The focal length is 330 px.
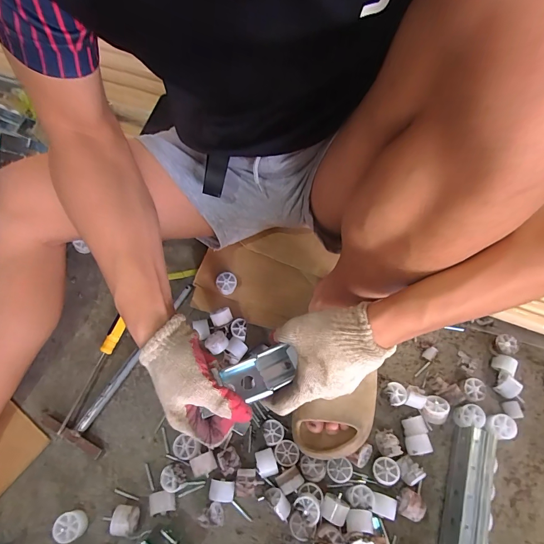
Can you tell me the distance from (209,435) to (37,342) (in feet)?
1.098

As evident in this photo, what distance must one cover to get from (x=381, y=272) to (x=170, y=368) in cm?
22.6

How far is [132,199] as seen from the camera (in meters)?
0.351

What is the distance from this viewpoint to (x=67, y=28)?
0.264 m

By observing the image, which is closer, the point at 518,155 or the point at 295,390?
the point at 518,155

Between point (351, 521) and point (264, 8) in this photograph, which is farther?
point (351, 521)

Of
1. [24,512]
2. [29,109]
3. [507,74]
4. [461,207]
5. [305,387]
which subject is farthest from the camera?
[29,109]

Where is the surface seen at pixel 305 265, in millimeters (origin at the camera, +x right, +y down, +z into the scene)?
(58, -6, 598)

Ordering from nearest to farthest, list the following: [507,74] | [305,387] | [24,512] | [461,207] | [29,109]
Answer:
1. [507,74]
2. [461,207]
3. [305,387]
4. [24,512]
5. [29,109]

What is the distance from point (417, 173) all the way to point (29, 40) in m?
0.299

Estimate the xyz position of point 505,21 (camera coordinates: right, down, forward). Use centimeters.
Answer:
(10.3, -10.9, 16.9)

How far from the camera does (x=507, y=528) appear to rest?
0.437 m

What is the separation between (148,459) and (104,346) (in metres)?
0.188

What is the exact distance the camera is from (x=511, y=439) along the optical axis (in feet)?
1.593

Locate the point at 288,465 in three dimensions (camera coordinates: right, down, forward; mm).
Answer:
(22, 273, 437)

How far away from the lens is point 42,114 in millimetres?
320

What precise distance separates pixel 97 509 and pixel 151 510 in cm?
8.0

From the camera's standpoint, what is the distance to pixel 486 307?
0.284 meters

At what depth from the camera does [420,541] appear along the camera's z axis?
16.60 inches

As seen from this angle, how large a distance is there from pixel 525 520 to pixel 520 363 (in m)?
0.230

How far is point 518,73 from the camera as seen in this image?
172mm

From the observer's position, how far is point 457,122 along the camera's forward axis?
20.1 centimetres

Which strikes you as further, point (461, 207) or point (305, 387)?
point (305, 387)
